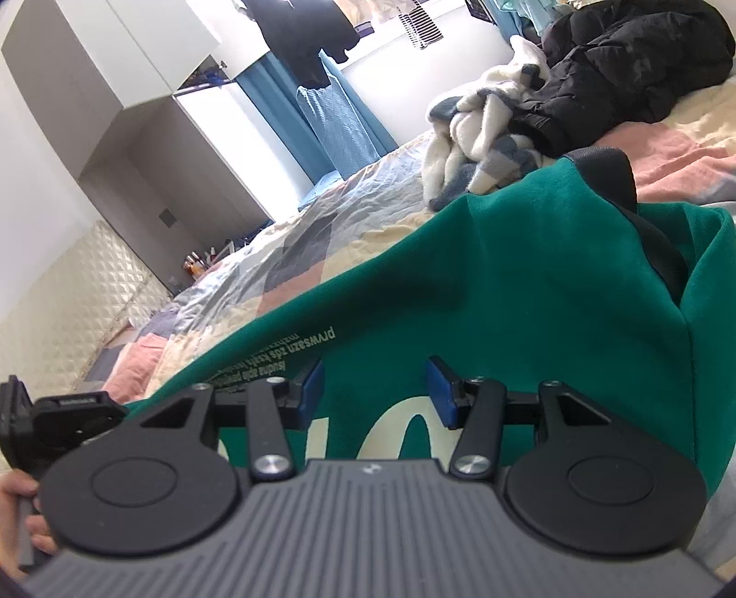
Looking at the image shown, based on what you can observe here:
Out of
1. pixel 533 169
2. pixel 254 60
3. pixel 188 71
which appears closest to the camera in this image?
pixel 533 169

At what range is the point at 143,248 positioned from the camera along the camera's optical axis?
4.371 ft

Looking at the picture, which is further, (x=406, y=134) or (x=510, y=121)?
(x=406, y=134)

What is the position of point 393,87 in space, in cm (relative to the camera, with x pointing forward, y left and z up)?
(202.5, -12.3, 132.8)

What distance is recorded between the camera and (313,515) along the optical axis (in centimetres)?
4.3

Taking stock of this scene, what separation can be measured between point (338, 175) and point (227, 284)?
4.099 feet

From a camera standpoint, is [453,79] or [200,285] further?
[453,79]

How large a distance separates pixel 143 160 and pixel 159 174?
0.13 metres

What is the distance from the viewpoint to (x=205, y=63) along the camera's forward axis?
1597 mm

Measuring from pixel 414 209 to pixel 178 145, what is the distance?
1427 mm

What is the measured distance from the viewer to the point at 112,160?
4.179 ft

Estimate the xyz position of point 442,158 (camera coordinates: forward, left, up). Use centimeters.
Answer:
(58.1, -12.3, 22.8)

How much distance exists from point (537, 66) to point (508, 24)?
5.767ft

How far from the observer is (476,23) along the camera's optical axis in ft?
5.70

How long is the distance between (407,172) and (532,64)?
36.7 centimetres

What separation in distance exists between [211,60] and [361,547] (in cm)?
246.2

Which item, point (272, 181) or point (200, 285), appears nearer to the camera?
point (200, 285)

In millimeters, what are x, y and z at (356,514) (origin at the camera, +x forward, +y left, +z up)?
(44, 3, -35)

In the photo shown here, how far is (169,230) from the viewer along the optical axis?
1.54 meters

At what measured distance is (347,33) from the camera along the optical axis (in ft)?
3.89

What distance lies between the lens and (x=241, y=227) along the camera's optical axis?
167.1cm

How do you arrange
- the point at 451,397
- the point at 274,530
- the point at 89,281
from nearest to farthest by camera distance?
1. the point at 274,530
2. the point at 451,397
3. the point at 89,281

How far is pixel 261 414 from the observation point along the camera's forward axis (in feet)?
0.24
